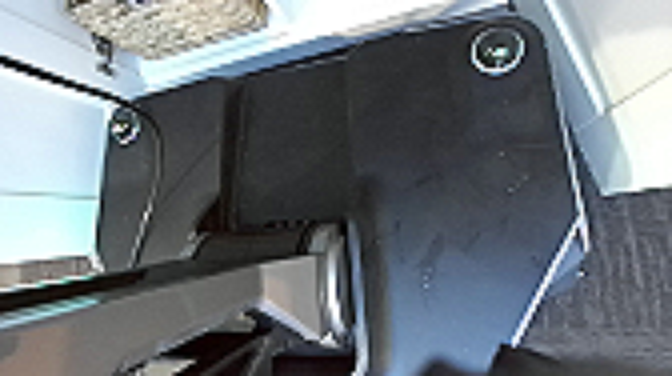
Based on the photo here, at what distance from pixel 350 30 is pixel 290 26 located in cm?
12.0

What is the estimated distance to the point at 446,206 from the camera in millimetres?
382

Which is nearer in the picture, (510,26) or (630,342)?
(510,26)

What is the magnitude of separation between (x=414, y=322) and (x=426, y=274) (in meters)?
0.052

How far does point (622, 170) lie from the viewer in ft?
1.461

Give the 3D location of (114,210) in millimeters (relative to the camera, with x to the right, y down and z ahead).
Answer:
(-325, 29, 532)

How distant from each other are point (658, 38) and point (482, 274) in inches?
11.03

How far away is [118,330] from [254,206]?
1.124 feet

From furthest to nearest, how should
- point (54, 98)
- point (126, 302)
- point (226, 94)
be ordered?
1. point (54, 98)
2. point (226, 94)
3. point (126, 302)

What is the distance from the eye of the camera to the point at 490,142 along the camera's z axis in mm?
380

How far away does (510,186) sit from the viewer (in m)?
0.365

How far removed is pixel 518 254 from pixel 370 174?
0.177 m

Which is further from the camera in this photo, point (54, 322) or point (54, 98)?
point (54, 98)

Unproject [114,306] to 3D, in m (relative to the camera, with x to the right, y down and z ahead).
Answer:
(-0.088, 0.048, 0.144)

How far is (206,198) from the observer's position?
1.584ft

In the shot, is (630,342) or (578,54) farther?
(630,342)

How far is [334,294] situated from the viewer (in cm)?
32.3

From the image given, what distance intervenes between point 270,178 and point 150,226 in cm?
19.0

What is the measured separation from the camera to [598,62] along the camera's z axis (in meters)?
0.422

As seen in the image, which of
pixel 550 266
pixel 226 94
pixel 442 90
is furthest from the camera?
pixel 226 94

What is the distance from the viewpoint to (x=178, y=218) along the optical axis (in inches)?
19.37

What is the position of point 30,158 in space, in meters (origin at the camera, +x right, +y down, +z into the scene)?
(-0.473, -0.053, 0.553)

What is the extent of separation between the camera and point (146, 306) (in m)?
0.158
